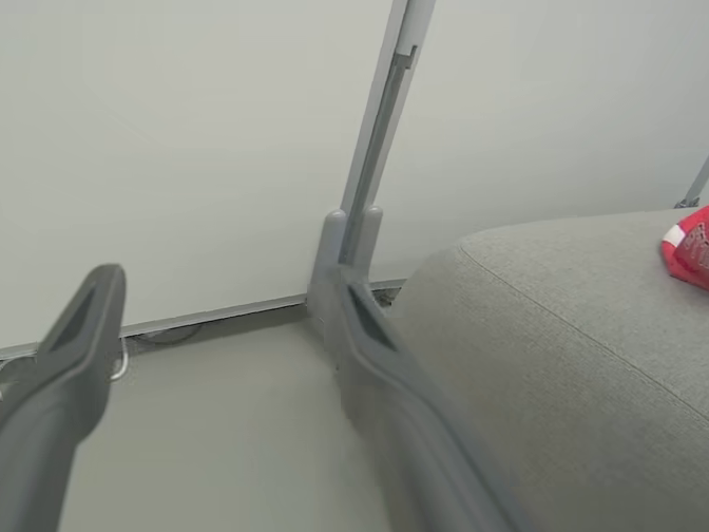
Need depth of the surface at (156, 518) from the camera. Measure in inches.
Looks like 22.5 inches.
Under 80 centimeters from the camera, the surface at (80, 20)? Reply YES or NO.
YES
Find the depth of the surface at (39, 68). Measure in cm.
The surface at (39, 68) sits about 47.6 centimeters away.
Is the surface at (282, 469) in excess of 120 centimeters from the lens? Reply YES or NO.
NO
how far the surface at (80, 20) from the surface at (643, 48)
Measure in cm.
approx 103.4 centimeters
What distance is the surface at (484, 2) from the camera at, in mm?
I'd say 802 millimeters.
